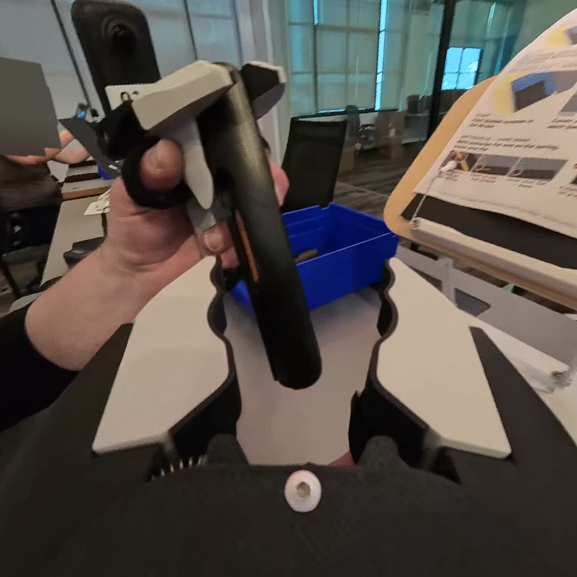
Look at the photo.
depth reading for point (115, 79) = 214 millimetres.
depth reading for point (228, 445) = 61 millimetres.
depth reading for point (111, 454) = 61 millimetres.
